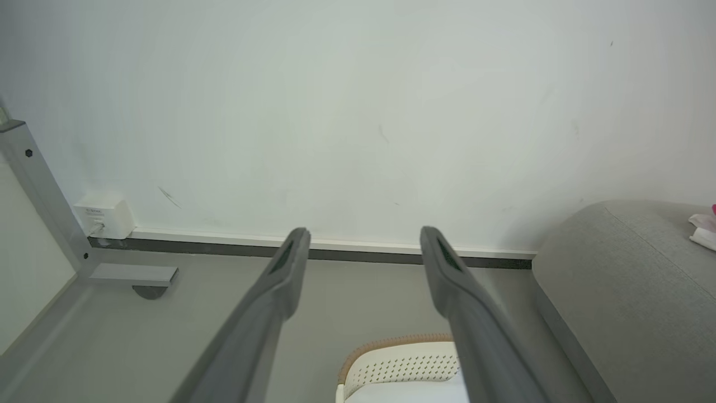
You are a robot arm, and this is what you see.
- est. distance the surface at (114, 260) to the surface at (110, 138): 32 cm
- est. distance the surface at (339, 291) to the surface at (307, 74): 49 cm
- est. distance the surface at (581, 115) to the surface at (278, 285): 74 cm
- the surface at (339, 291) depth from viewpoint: 69 cm
